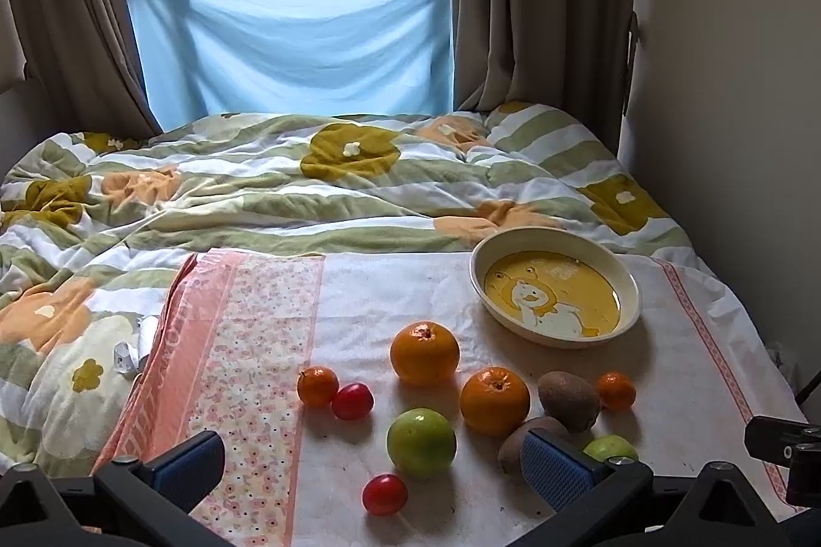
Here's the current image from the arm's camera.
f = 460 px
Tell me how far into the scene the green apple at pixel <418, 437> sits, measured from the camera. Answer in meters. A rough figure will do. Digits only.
0.33
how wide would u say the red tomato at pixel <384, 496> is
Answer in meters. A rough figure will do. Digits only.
0.03
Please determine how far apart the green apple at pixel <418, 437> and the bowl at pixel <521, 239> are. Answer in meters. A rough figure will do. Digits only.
0.32
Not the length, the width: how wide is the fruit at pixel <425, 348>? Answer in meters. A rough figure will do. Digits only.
0.06
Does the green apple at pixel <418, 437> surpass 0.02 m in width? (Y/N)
Y
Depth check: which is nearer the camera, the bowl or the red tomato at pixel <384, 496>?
red tomato
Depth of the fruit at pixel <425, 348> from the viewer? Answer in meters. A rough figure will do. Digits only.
0.39
